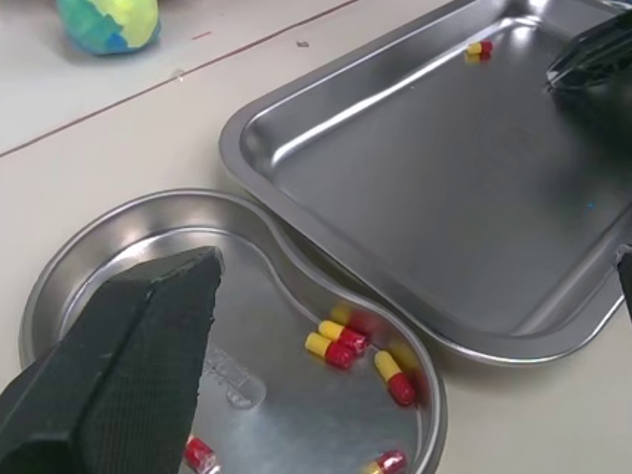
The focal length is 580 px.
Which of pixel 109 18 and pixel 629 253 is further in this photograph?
pixel 109 18

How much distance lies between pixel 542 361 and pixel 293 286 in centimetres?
10.6

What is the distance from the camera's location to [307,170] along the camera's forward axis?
0.318m

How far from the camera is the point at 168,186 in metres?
0.306

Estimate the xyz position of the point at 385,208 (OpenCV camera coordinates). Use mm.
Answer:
(36, -15, 296)

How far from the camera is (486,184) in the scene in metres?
0.306

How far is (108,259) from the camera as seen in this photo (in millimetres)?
267

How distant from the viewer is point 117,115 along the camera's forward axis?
1.152 ft

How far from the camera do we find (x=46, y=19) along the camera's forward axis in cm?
43.3

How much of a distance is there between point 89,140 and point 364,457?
0.768 ft

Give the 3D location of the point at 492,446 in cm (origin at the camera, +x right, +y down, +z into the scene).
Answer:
(6.4, 7.6, 20.6)

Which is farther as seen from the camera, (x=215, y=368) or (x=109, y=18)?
(x=109, y=18)

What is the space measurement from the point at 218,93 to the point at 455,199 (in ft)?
0.540

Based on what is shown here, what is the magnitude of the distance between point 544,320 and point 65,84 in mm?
318

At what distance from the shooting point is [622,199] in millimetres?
294

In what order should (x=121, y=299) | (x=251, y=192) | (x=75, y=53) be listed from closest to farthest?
(x=121, y=299), (x=251, y=192), (x=75, y=53)

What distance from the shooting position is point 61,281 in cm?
24.9

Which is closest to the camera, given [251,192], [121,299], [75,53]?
[121,299]

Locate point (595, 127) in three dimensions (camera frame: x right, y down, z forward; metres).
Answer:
(0.172, -0.067, 0.337)

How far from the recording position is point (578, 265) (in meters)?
0.261

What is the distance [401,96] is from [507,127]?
0.070 meters

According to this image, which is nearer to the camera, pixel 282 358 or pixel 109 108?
pixel 282 358

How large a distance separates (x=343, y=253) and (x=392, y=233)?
46 millimetres
